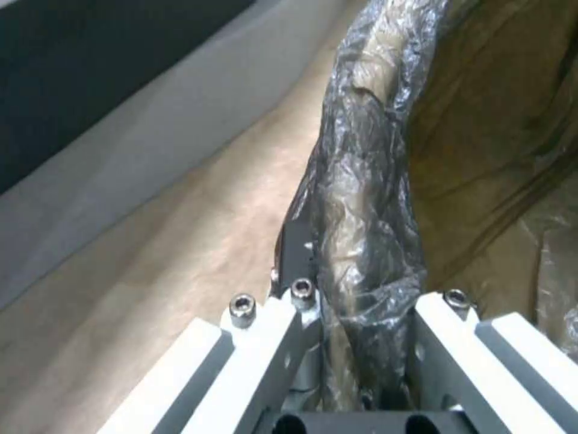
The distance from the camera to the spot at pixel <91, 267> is 526 mm.
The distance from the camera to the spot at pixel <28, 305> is 490 mm.
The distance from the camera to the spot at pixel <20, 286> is 492 mm.
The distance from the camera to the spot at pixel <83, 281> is 514 mm.
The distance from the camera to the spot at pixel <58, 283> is 507 mm.
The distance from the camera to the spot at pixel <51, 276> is 509 mm.
